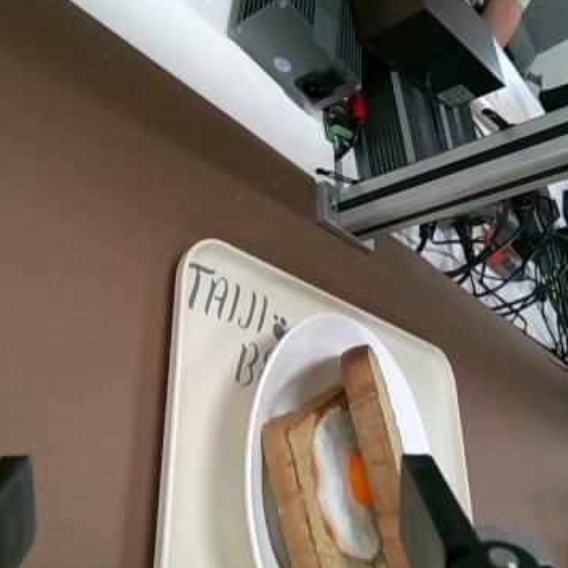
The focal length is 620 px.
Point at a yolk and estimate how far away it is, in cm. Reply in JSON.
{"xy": [357, 469], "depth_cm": 39.1}
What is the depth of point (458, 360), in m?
0.691
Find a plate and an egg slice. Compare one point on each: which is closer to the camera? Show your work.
Plate: pixel (304, 368), depth ~ 42.5 cm
Egg slice: pixel (351, 522), depth ~ 37.7 cm
Compare the depths: 37.7 < 42.5
Closer to the camera: egg slice
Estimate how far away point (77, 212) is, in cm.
34.1
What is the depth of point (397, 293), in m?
0.619
